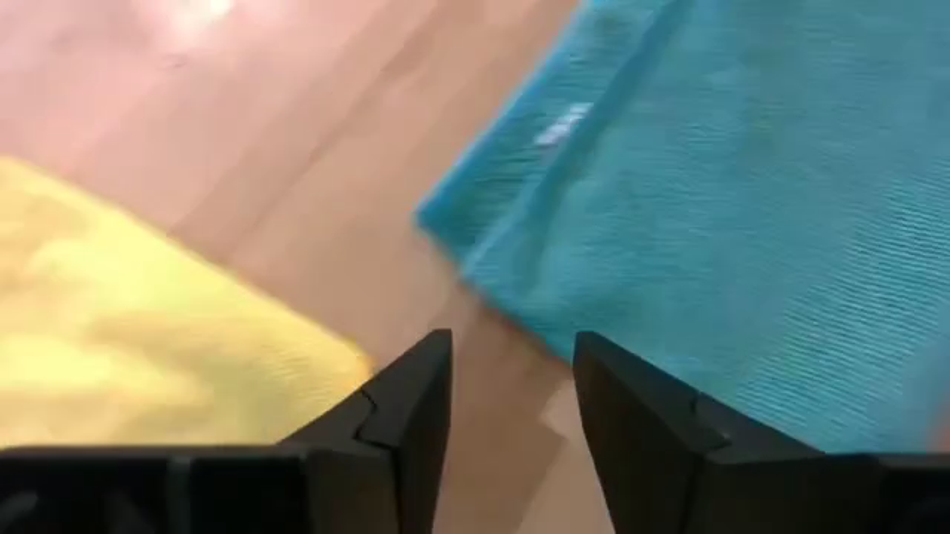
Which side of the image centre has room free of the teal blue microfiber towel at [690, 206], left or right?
Left.

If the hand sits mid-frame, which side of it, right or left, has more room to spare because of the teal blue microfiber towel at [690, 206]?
Left.

